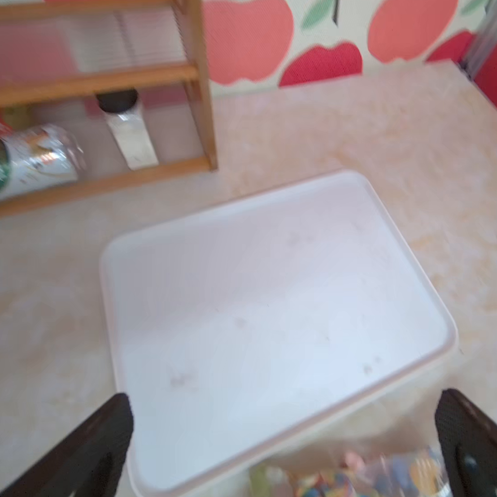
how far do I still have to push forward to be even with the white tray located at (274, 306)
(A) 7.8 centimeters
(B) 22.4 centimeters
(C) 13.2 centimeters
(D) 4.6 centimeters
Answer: B
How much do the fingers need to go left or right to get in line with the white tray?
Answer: 0.6 centimeters to the left
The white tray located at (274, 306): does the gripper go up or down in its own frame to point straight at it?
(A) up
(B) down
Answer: B
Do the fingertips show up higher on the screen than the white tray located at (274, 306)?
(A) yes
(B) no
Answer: B
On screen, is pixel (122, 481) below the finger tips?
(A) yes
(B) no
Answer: A
